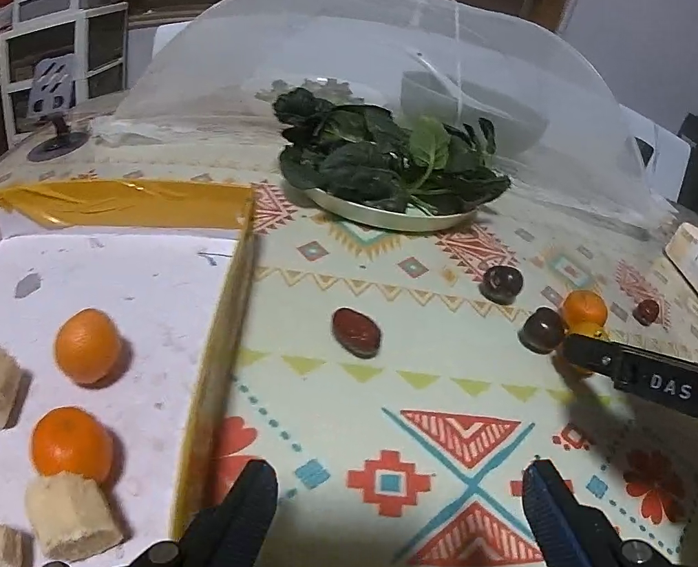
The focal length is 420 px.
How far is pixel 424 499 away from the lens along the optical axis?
6.43 inches

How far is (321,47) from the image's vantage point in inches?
18.93

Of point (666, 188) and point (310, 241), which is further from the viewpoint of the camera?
point (666, 188)

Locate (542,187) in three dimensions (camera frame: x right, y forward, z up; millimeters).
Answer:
(212, 434, 115)

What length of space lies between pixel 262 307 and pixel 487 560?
0.18 meters

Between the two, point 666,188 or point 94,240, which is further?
point 666,188

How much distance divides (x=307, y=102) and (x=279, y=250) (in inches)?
5.78

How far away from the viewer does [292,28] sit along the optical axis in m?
0.46

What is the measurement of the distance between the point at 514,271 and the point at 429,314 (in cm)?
6.8

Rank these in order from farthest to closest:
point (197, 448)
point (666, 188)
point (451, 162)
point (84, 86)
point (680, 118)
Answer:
point (680, 118) > point (84, 86) > point (666, 188) > point (451, 162) > point (197, 448)

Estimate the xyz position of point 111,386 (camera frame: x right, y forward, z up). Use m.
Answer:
(-0.118, 0.180, -0.045)

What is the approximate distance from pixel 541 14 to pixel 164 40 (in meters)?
1.17

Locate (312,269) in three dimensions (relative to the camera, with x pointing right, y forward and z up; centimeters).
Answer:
(-2.4, 27.4, 0.9)

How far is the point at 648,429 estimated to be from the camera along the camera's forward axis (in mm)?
209

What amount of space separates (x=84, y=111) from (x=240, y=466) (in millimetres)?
581

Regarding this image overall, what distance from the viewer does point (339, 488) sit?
6.41 inches

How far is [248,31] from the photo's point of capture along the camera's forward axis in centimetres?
43.7

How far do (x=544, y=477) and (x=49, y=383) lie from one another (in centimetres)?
22.1

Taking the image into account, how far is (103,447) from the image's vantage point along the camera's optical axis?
5.37 inches

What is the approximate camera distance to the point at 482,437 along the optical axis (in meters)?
0.19

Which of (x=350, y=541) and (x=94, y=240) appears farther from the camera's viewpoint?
(x=94, y=240)

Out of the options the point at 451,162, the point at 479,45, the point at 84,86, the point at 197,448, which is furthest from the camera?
the point at 84,86

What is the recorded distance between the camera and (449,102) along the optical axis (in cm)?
39.9
